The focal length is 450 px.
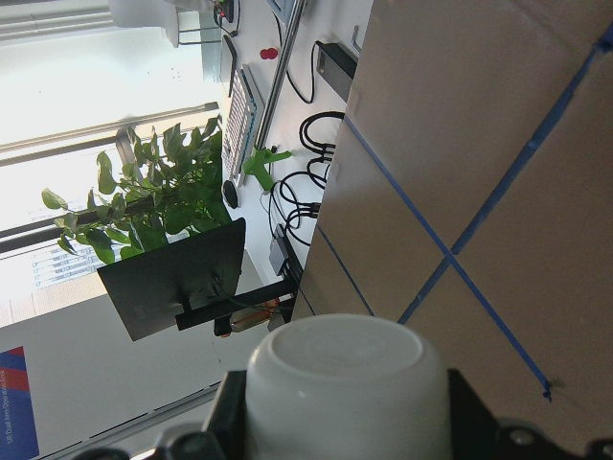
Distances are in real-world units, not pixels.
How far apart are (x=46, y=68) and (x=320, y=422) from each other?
373.7 cm

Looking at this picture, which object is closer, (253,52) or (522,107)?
(522,107)

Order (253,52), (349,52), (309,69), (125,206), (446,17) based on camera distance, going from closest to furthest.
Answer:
(446,17) → (349,52) → (309,69) → (253,52) → (125,206)

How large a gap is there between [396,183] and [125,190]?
2751mm

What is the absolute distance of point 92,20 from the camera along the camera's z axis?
3.030 meters

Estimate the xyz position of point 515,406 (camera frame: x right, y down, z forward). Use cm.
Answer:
(21.8, 18.6, 46.7)

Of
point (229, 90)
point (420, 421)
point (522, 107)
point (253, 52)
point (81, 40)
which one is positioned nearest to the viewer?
point (420, 421)

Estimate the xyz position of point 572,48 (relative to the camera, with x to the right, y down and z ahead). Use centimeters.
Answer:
(18.2, -12.5, 30.6)

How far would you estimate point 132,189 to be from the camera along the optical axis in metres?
2.932

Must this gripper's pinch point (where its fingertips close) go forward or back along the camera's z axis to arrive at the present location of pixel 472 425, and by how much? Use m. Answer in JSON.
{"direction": "back", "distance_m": 0.041}

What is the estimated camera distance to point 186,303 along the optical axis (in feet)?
3.741

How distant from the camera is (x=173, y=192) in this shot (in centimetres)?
292.4

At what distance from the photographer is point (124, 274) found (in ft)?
3.020

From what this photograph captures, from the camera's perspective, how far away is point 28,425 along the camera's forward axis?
213.4cm

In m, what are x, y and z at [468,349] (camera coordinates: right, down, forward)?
(0.183, 0.136, 0.509)

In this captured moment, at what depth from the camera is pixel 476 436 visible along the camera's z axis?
0.382 feet

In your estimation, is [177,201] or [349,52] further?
[177,201]

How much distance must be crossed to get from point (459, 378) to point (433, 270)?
1.291 feet

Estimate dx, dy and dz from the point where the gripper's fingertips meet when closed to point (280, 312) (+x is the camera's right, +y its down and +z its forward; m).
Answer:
(-0.091, 0.174, 1.088)

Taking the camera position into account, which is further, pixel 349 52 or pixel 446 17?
pixel 349 52

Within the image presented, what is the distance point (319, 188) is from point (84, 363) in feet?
6.653

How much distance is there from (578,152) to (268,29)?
2.422 feet

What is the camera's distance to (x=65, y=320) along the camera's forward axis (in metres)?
2.430

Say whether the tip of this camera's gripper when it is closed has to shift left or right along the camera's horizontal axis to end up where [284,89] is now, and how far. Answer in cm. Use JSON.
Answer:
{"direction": "left", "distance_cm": 6.0}

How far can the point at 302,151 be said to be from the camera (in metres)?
0.924

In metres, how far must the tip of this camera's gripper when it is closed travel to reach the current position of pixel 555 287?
0.293

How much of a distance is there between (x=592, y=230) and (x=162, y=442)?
0.338 metres
